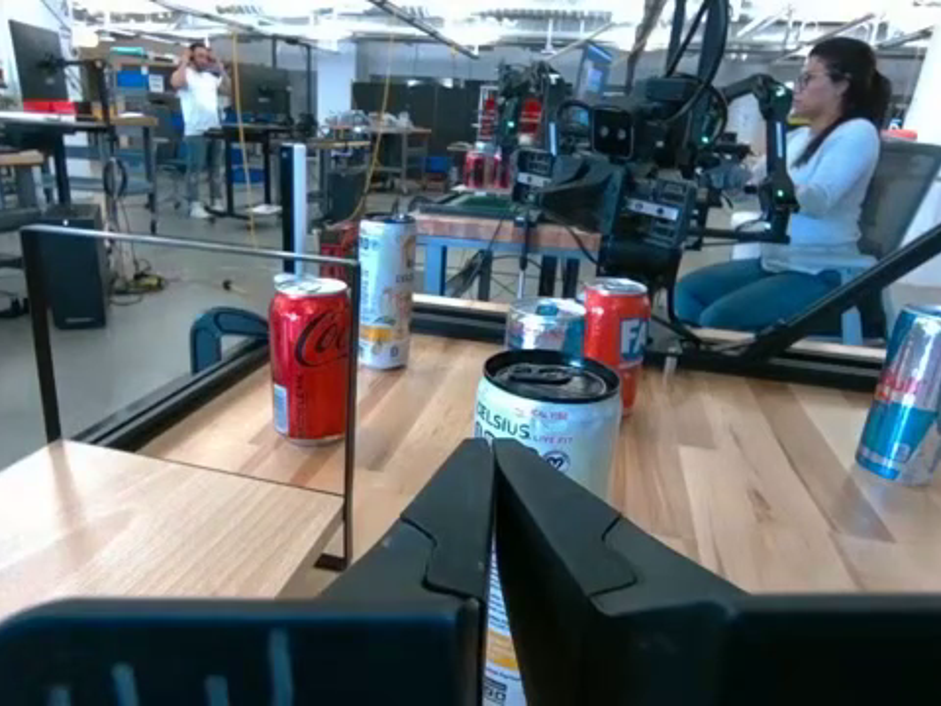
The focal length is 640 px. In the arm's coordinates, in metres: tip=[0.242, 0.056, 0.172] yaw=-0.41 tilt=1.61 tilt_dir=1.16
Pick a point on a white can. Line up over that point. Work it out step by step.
White can: at (545, 401)
Spot straight below the gripper: below the image
Offset right in the image ≈ 0.030 m
Offset up in the image ≈ 0.113 m
Image right, in the arm's axes = (cos(yaw), sin(yaw)) = (cos(-0.41), sin(-0.41)) = (0.917, -0.399)
Image up, in the arm's axes = (-sin(yaw), cos(yaw)) = (0.399, 0.917)
Move = offset right × image right + offset up × image up = 0.030 × (0.917, -0.399) + 0.113 × (0.399, 0.917) = (0.073, 0.092) m
Target = tip + move = (0.242, 0.056) + (0.073, 0.092) = (0.315, 0.148) m
Distance to move = √(0.073² + 0.092²) = 0.117 m
Lined up before the move (within 0.02 m)? 0.117 ≥ 0.02, so no
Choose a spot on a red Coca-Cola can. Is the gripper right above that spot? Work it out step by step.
Red Coca-Cola can: at (310, 326)
Spot straight below the gripper: below the image
Offset right in the image ≈ -0.099 m
Offset up in the image ≈ 0.353 m
Image right, in the arm's axes = (cos(yaw), sin(yaw)) = (cos(-0.41), sin(-0.41)) = (0.917, -0.399)
Image up, in the arm's axes = (-sin(yaw), cos(yaw)) = (0.399, 0.917)
Move = offset right × image right + offset up × image up = -0.099 × (0.917, -0.399) + 0.353 × (0.399, 0.917) = (0.050, 0.363) m
Target = tip + move = (0.242, 0.056) + (0.050, 0.363) = (0.292, 0.419) m
Distance to move = √(0.050² + 0.363²) = 0.366 m
Lined up (within 0.02 m)? 0.366 ≥ 0.02, so no
